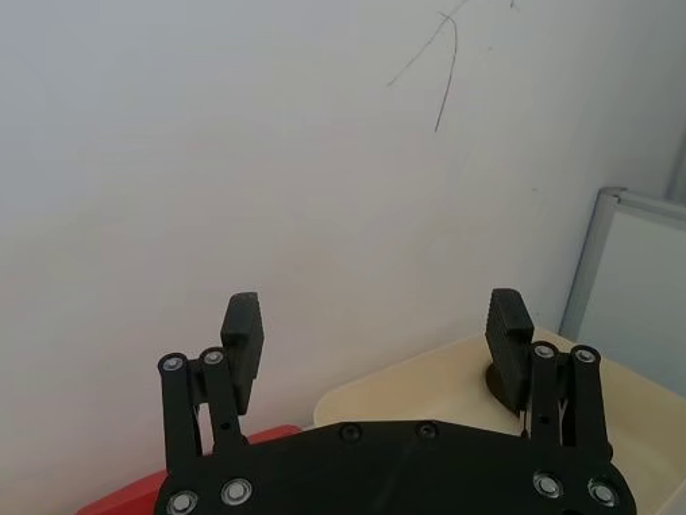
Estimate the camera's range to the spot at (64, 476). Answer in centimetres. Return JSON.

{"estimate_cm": 39.0}

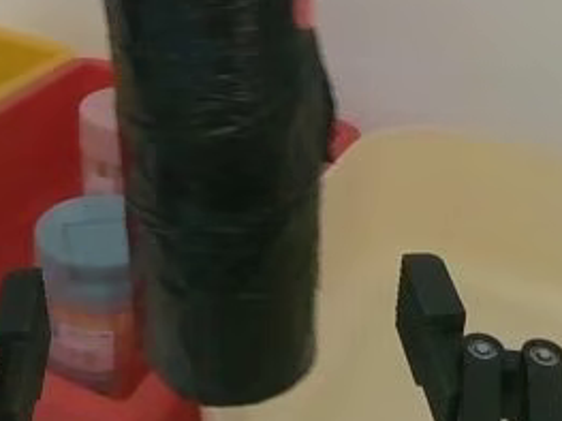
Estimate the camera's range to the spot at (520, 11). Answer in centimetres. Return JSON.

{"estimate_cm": 45.9}

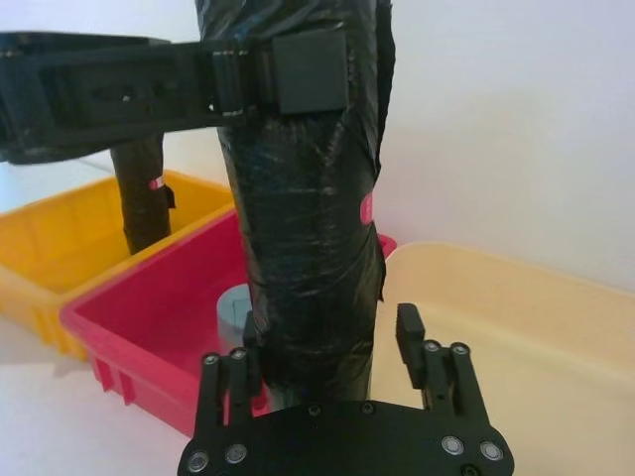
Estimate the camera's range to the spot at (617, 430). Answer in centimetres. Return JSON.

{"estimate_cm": 29.7}

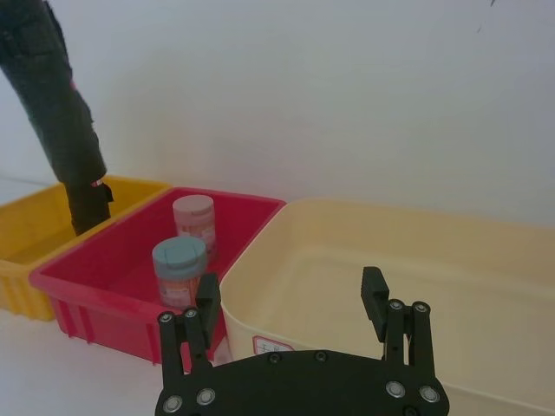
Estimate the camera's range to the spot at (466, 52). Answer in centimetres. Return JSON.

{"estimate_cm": 38.0}

